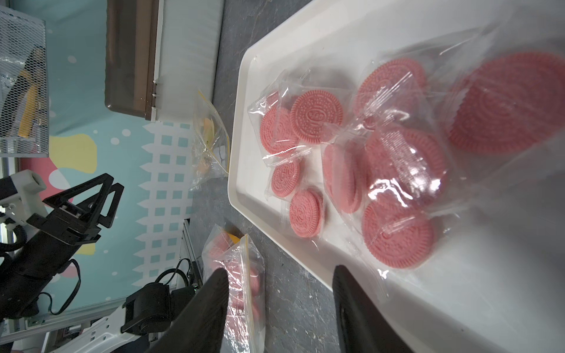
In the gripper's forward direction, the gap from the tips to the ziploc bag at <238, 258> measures 11.7 cm.
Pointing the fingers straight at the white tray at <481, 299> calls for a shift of 10.3 cm to the right and 1.2 cm down.
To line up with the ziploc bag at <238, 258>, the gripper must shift left.
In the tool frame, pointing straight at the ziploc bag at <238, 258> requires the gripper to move down.
